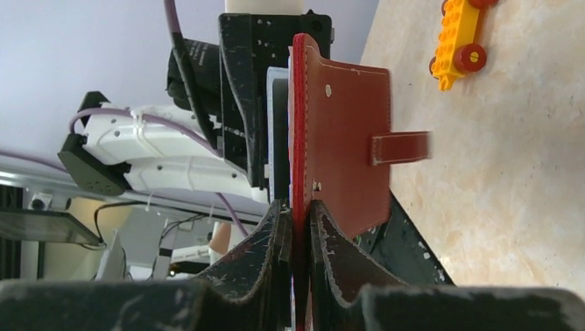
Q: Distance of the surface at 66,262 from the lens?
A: approximately 421.1 centimetres
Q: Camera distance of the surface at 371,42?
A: approximately 69.3 centimetres
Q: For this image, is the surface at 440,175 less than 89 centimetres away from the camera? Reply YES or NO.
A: YES
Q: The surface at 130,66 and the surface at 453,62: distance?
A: approximately 63.2 centimetres
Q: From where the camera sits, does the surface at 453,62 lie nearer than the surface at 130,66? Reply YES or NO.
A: YES
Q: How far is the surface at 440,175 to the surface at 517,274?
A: approximately 14.0 centimetres
